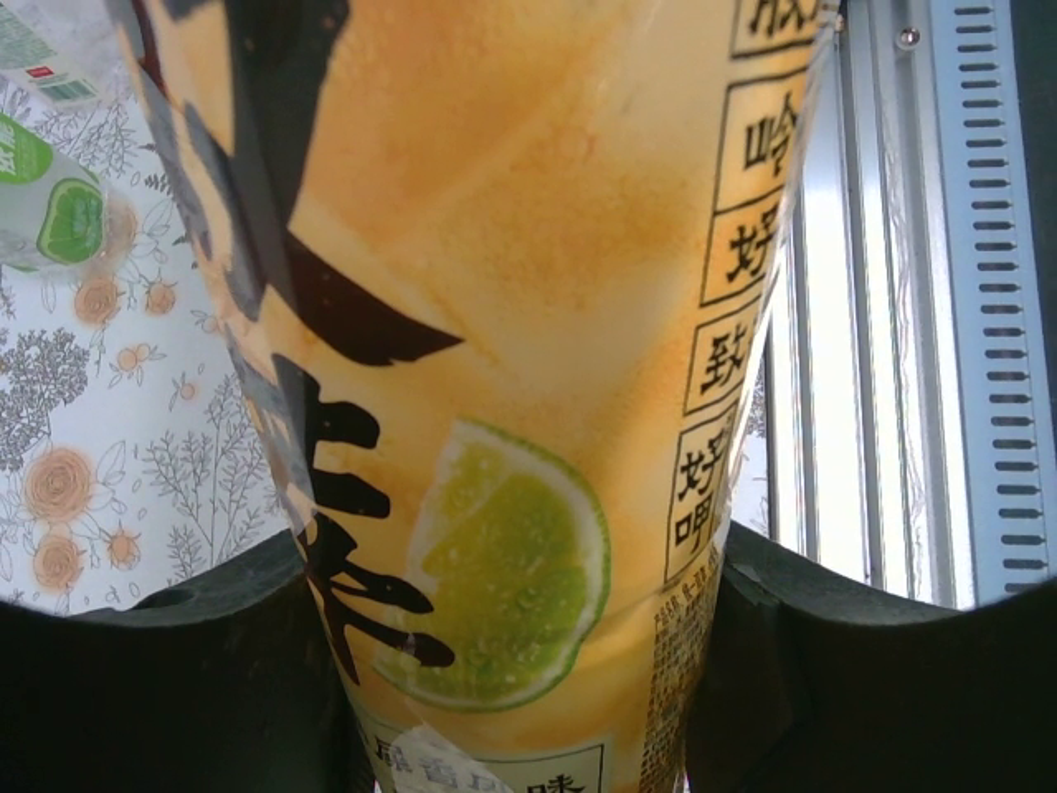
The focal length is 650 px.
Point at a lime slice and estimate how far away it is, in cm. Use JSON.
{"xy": [71, 232], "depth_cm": 33.2}
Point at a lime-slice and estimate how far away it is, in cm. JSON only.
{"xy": [512, 537], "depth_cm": 6.5}
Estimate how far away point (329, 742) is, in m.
0.09
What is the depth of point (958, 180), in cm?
32.9
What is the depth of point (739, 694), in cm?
8.3
